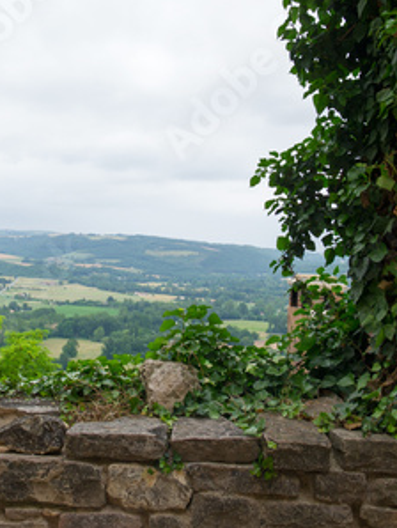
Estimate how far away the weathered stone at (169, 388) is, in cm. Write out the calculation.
Endpoints: (140, 378), (198, 378)
Actual span ≈ 31.6 cm
Apparent span = 198 - 140 = 58 px
Focal length ≈ 530 px
Distance from the camera = focal length * actual span / apparent span = 530 * 31.6 / 58 = 288.8 cm
